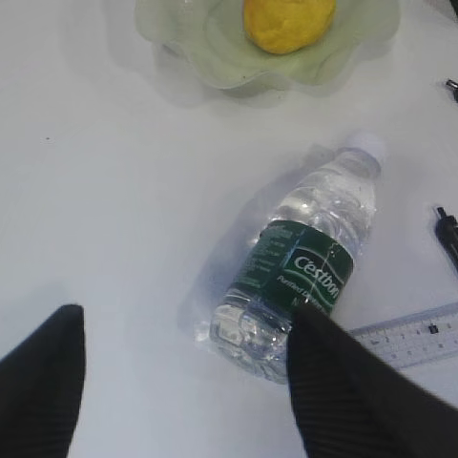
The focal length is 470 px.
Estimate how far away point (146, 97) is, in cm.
40.0
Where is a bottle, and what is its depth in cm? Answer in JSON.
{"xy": [299, 261], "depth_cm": 27.4}
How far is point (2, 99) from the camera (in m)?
0.40
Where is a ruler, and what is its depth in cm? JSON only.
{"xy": [432, 334], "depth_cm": 30.9}
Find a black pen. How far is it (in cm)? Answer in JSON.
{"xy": [449, 234], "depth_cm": 33.2}
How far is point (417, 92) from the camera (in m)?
0.39
